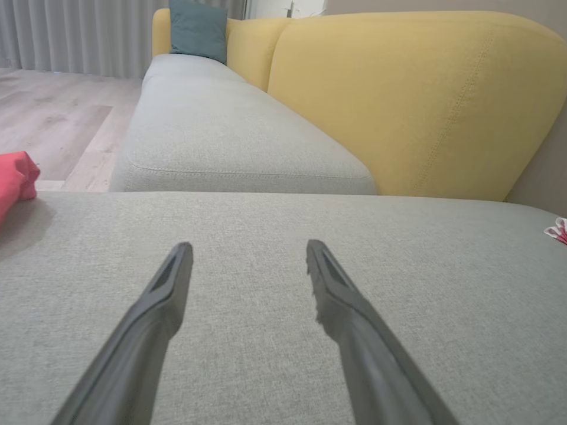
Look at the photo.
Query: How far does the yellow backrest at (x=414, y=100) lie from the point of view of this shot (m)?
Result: about 0.648 m
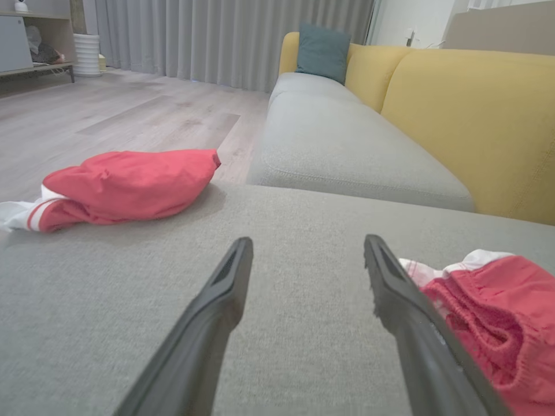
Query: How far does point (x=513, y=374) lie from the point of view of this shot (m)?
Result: about 0.163 m
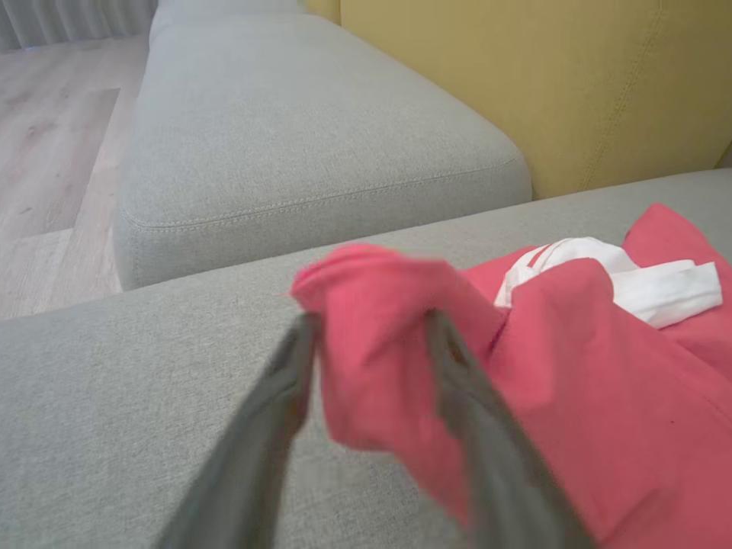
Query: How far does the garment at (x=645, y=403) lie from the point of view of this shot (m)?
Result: about 0.154 m
